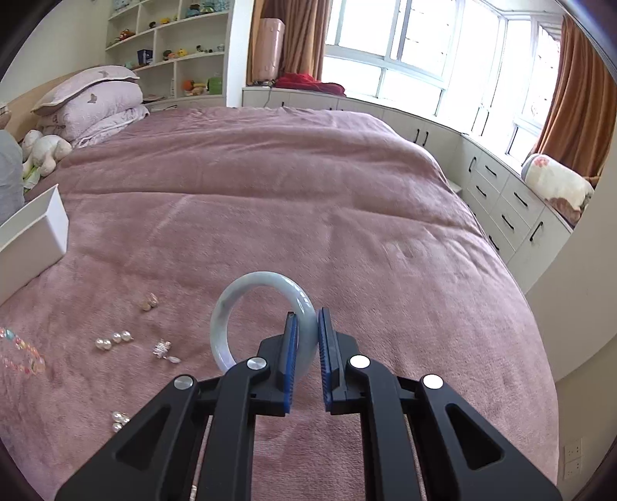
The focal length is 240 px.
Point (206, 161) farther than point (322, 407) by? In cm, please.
28.3 centimetres

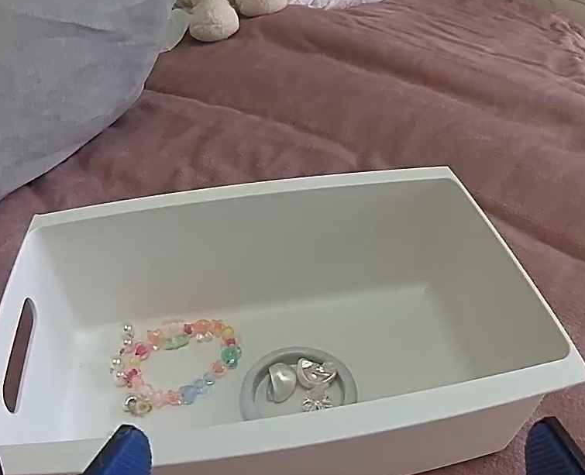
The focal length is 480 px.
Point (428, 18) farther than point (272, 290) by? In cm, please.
57.8 centimetres

